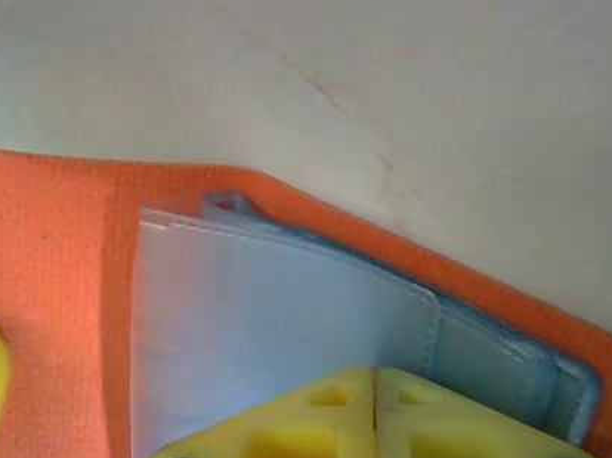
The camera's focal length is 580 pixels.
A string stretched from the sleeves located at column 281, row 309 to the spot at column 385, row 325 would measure 0.7 inches.
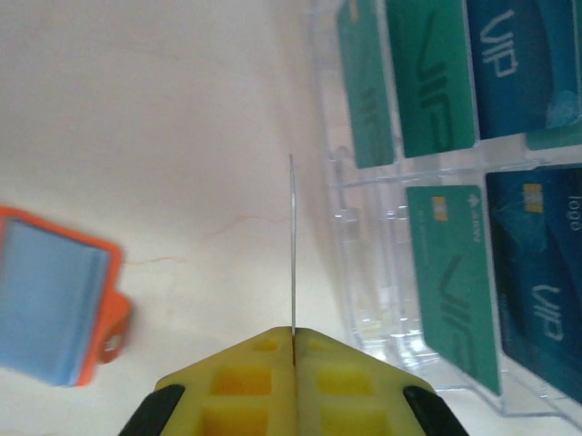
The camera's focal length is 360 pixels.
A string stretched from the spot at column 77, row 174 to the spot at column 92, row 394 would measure 5.8 inches.
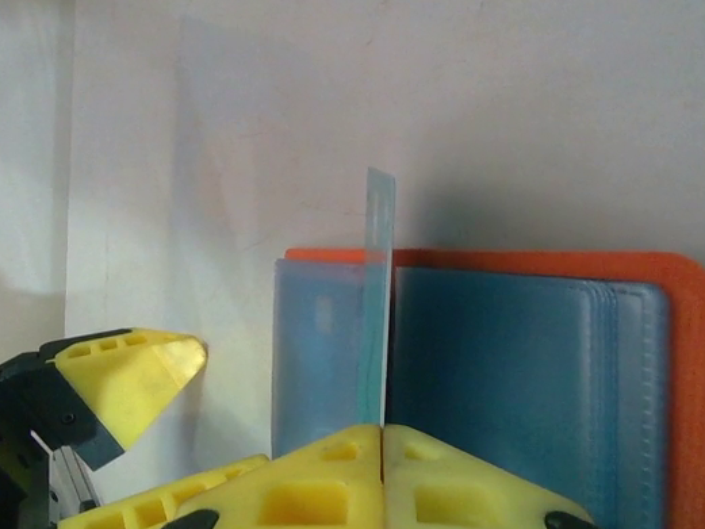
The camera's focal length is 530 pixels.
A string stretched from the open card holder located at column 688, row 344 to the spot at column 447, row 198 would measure 2.6 inches.
